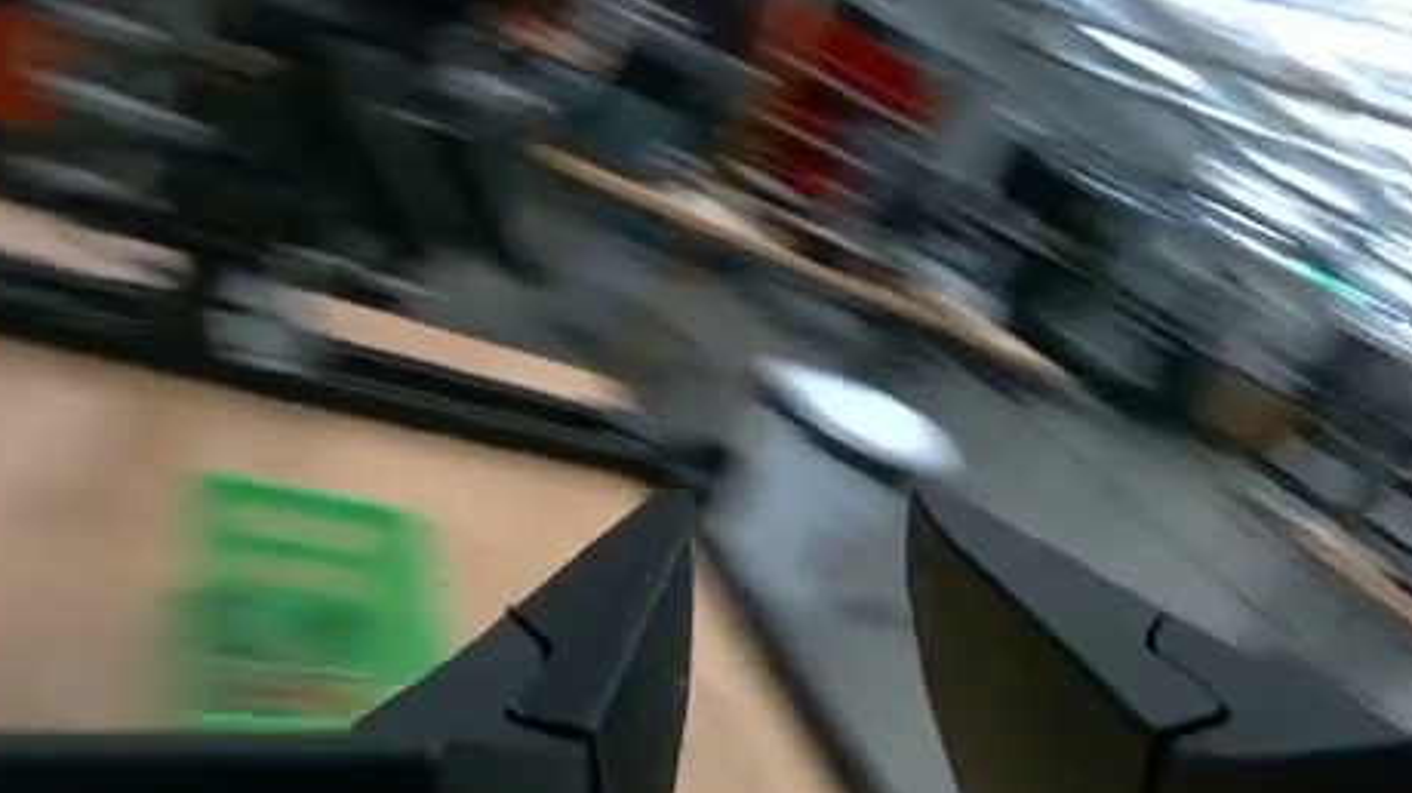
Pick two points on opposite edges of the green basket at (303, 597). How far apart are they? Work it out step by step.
Physical size ~ 11.9 cm
Edges: (183, 599), (438, 599)
Apparent size = 438 - 183 = 255 px
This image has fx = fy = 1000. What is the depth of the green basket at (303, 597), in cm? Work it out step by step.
Distance = focal length * physical size / apparent size = 1000 * 11.9 / 255 = 46.7 cm
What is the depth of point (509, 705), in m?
0.061
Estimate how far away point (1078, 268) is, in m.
5.331
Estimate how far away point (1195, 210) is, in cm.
510.0
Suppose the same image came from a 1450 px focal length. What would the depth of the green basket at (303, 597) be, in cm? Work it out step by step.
Distance = focal length * physical size / apparent size = 1450 * 11.9 / 255 = 67.7 cm
